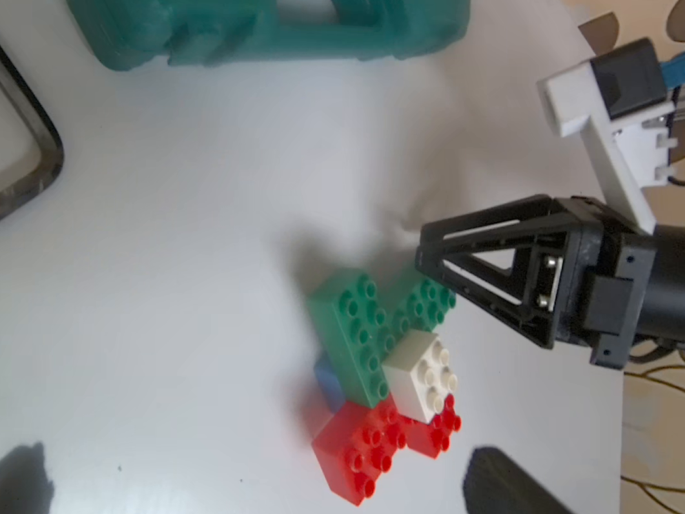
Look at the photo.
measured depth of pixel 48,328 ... 154 mm.
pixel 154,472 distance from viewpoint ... 189 mm.
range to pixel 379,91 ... 304 mm.
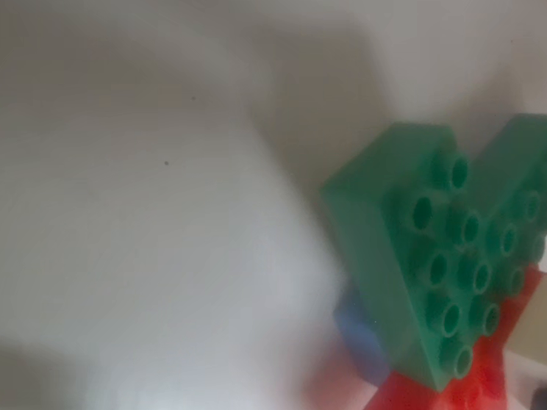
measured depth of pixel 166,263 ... 120 mm.
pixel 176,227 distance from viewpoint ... 120 mm.
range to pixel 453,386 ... 136 mm.
